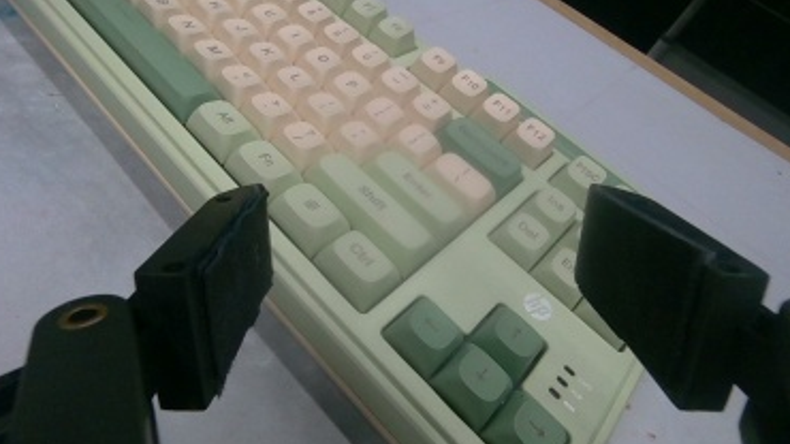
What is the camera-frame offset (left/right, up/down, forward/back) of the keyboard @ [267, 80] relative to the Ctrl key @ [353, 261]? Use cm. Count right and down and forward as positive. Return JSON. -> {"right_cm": -3.8, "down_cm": -6.7, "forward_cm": 4.9}
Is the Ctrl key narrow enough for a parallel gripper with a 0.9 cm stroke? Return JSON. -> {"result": false}
